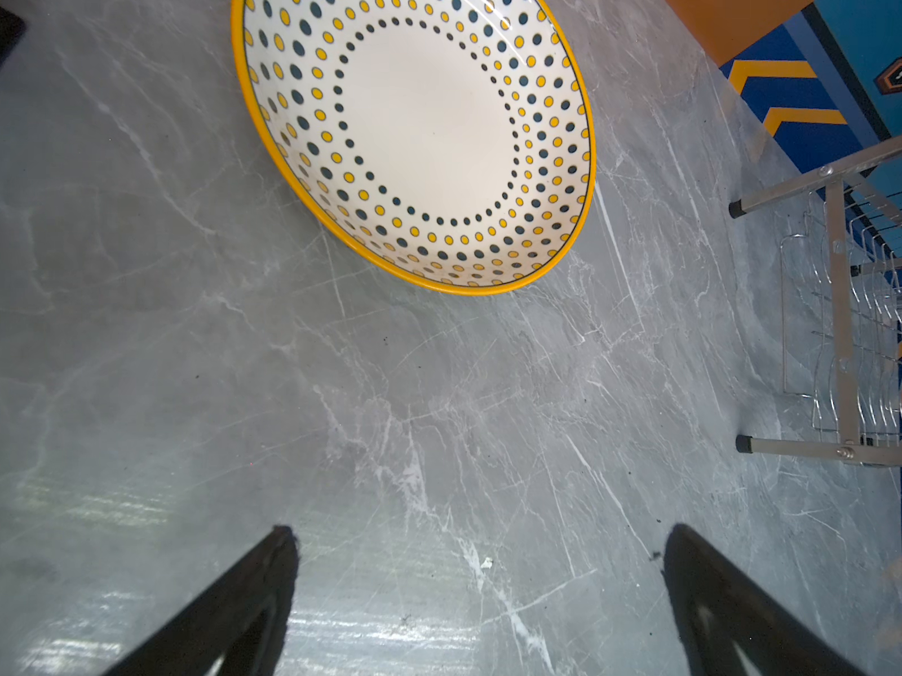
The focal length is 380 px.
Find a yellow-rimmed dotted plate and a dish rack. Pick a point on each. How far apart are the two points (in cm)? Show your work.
Yellow-rimmed dotted plate: pixel (420, 109), depth ≈ 21.9 cm
Dish rack: pixel (841, 268), depth ≈ 32.4 cm
Offset across the image ≈ 35.0 cm
Depth offset = 32.4 − 21.9 = 10.5 cm
Total distance = √(offset across the image² + depth offset²) = √(35.0² + 10.5²) = 36.5 cm
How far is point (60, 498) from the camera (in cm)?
14.1
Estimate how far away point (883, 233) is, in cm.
60.5
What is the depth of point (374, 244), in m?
0.18
